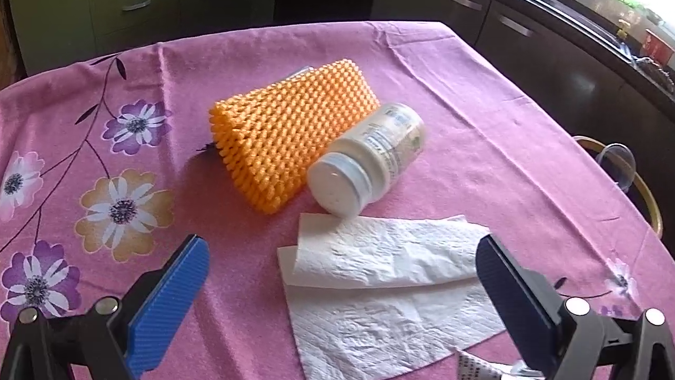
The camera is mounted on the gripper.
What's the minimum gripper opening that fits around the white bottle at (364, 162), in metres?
0.041 metres
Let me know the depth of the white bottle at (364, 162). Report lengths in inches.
7.1 inches
